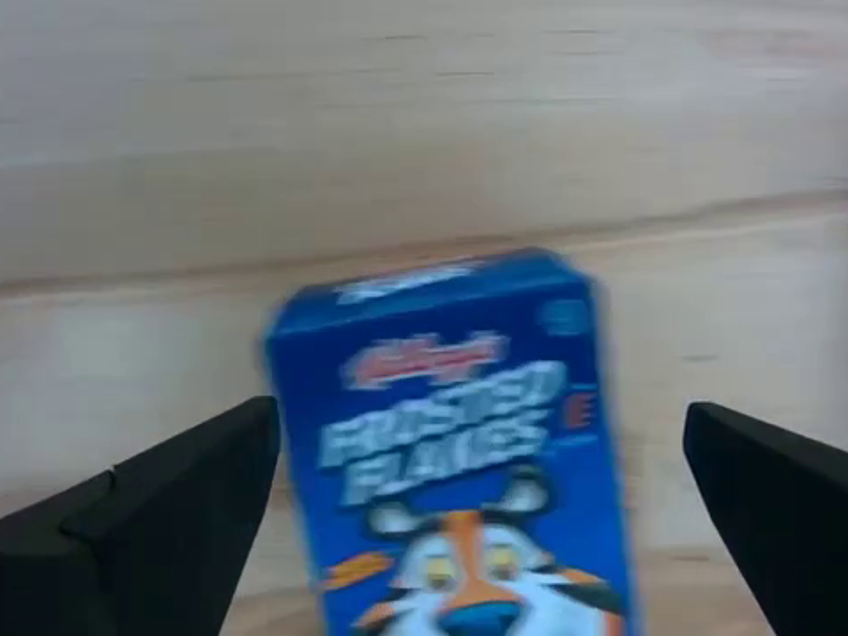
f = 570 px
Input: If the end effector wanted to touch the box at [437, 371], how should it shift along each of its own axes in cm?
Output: Left: 0.9 centimeters / up: 0.4 centimeters / forward: 1.5 centimeters
